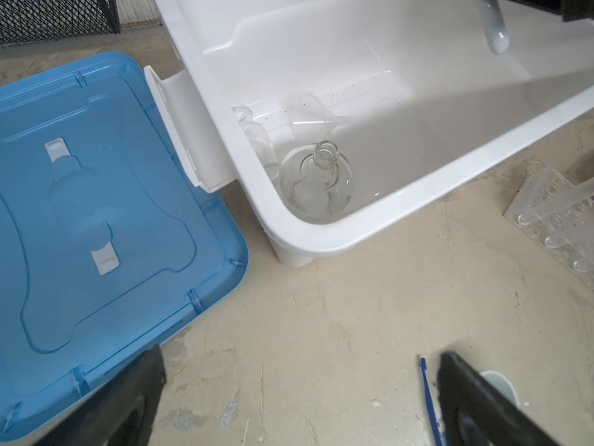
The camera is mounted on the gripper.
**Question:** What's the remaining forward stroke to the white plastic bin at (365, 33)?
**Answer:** Something like 33.9 cm.

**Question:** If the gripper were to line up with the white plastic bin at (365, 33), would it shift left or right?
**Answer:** Easy: right.

